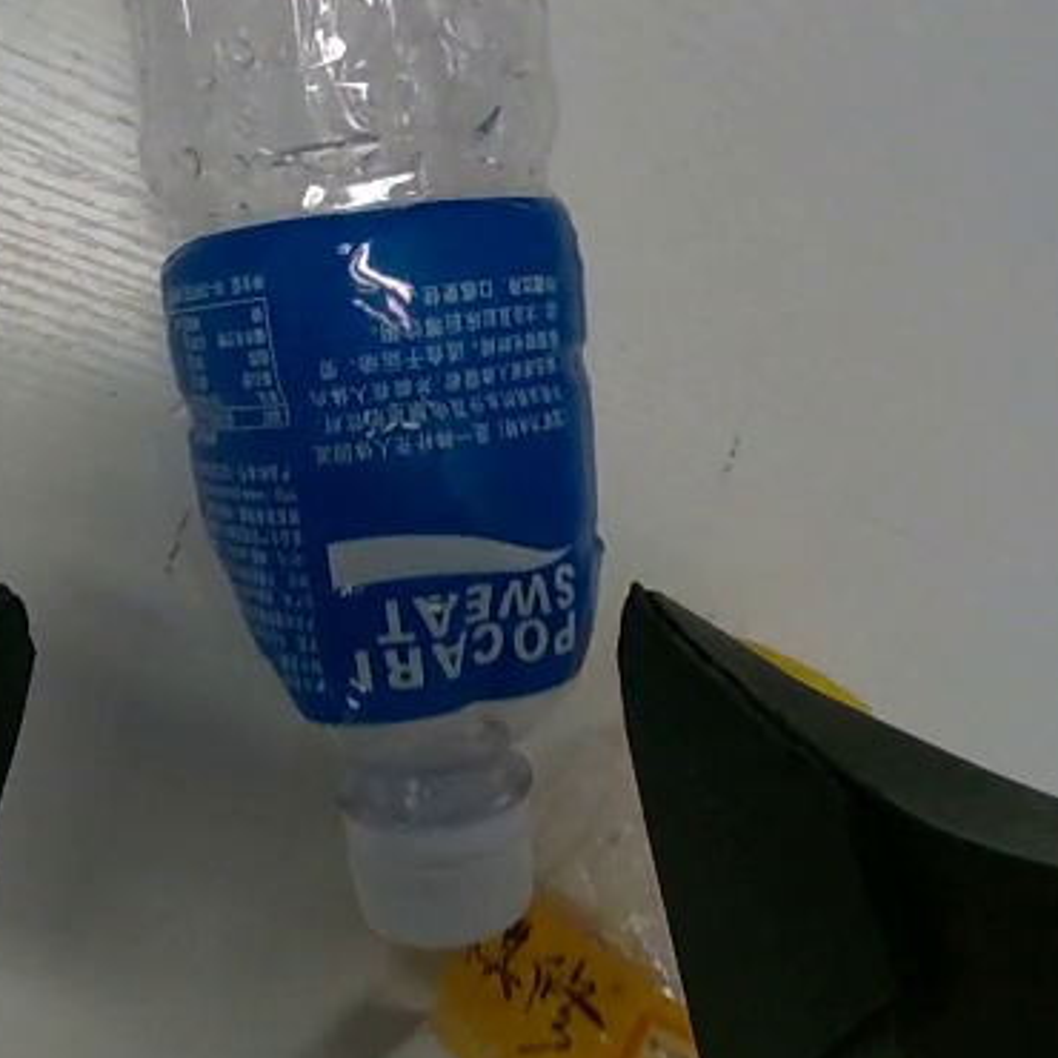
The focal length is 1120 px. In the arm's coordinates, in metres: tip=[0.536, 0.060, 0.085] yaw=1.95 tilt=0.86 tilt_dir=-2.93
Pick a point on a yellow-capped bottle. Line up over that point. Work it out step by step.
Yellow-capped bottle: pixel (570, 1016)
Where the gripper would land: (322, 613)
Offset right in the image ≈ 0.043 m
Offset up in the image ≈ -0.068 m
Image right, in the arm's axes = (cos(yaw), sin(yaw)) = (cos(1.95), sin(1.95)) = (-0.370, 0.929)
Image up, in the arm's axes = (-sin(yaw), cos(yaw)) = (-0.929, -0.370)
Move = offset right × image right + offset up × image up = 0.043 × (-0.370, 0.929) + (-0.068) × (-0.929, -0.370) = (0.047, 0.065) m
New position = tip + move = (0.536, 0.060) + (0.047, 0.065) = (0.583, 0.125) m
Distance to move = √(0.047² + 0.065²) = 0.080 m
Lined up already (within 0.02 m)? 0.080 ≥ 0.02, so no
